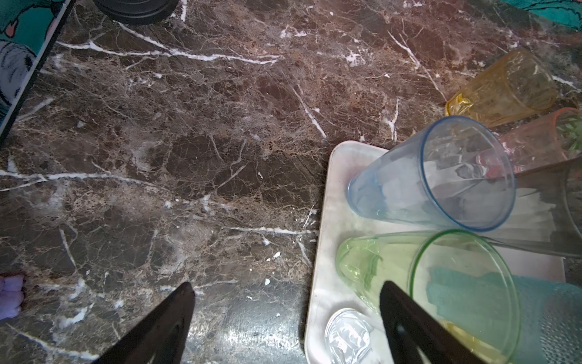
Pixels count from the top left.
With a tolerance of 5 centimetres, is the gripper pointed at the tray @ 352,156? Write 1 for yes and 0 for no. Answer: 0
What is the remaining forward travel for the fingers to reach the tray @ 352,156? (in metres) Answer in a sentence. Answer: Along the tool axis, the tray @ 352,156 sits beyond the tool tip by 0.21 metres.
